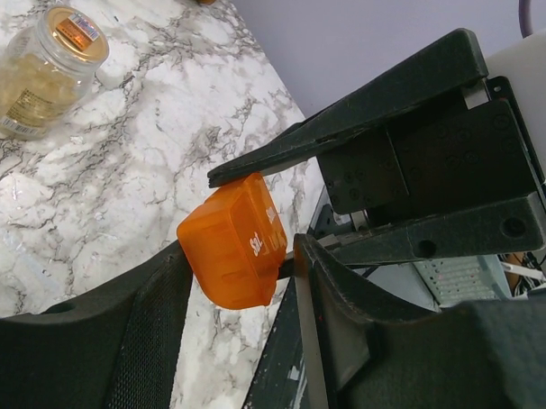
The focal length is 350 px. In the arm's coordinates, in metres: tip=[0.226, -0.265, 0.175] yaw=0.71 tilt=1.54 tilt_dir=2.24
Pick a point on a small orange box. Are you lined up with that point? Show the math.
Small orange box: pixel (232, 238)
Where the gripper would land if it went straight down: (243, 241)
Offset right in the picture ≈ -0.022 m
Offset up in the picture ≈ -0.015 m
Picture right, in the arm's axes = (cos(yaw), sin(yaw)) = (cos(0.71), sin(0.71)) = (0.758, 0.652)
Picture up, in the arm's axes = (-sin(yaw), cos(yaw)) = (-0.652, 0.758)
Move = offset right × picture right + offset up × picture up = -0.022 × (0.758, 0.652) + (-0.015) × (-0.652, 0.758) = (-0.007, -0.026) m
Target = tip + move = (0.226, -0.265) + (-0.007, -0.026) = (0.219, -0.291) m
Distance to move = √((-0.007)² + (-0.026)²) = 0.027 m
Lined up (within 0.02 m)? 0.027 ≥ 0.02, so no
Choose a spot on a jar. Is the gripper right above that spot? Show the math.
Jar: pixel (44, 71)
Where the gripper would land if it went straight down: (243, 241)
Offset right in the picture ≈ -0.085 m
Offset up in the picture ≈ 0.115 m
Picture right, in the arm's axes = (cos(yaw), sin(yaw)) = (cos(0.71), sin(0.71)) = (0.758, 0.652)
Picture up, in the arm's axes = (-sin(yaw), cos(yaw)) = (-0.652, 0.758)
Move = offset right × picture right + offset up × picture up = -0.085 × (0.758, 0.652) + 0.115 × (-0.652, 0.758) = (-0.139, 0.032) m
Target = tip + move = (0.226, -0.265) + (-0.139, 0.032) = (0.087, -0.233) m
Distance to move = √((-0.139)² + 0.032²) = 0.143 m
Lined up (within 0.02 m)? 0.143 ≥ 0.02, so no
